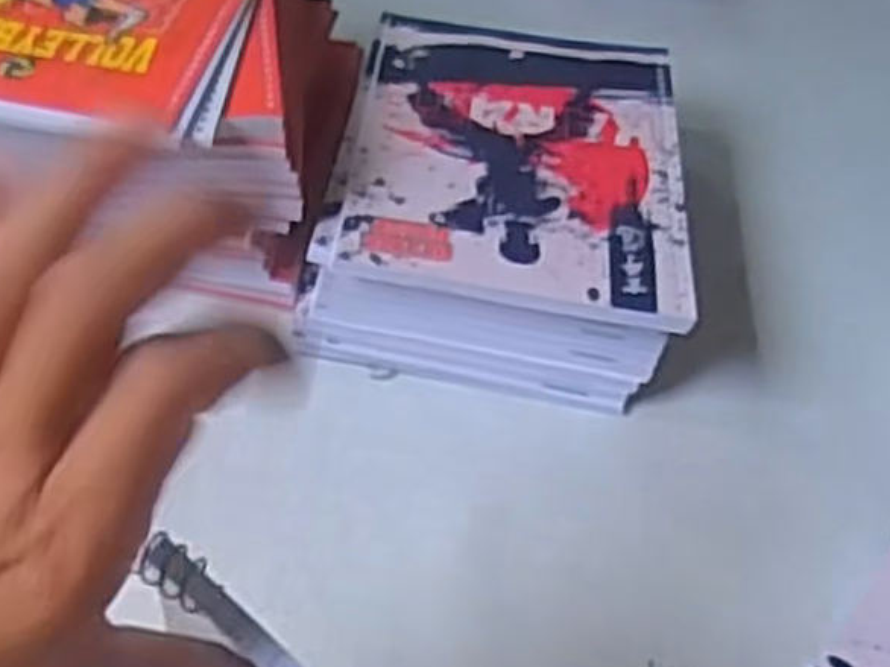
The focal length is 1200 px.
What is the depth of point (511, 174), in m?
0.557
